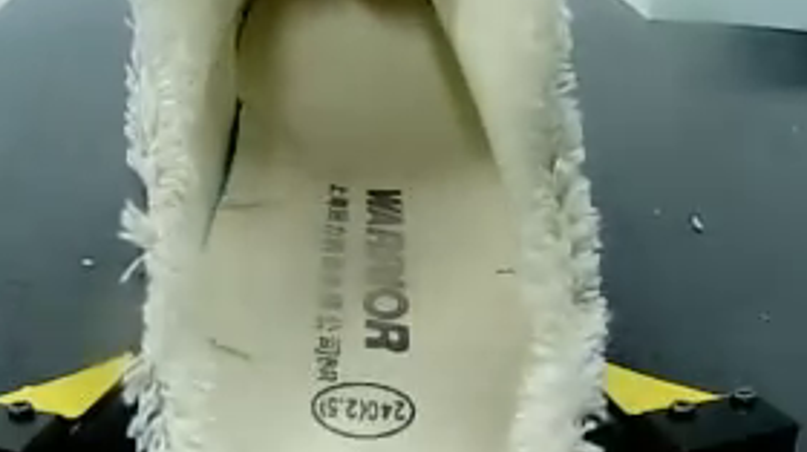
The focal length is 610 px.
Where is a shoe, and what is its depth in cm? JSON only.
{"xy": [364, 384], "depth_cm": 10.2}
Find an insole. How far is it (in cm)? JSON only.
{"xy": [364, 318], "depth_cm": 11.3}
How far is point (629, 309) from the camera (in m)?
0.145
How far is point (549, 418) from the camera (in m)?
0.078
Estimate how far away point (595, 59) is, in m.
0.267
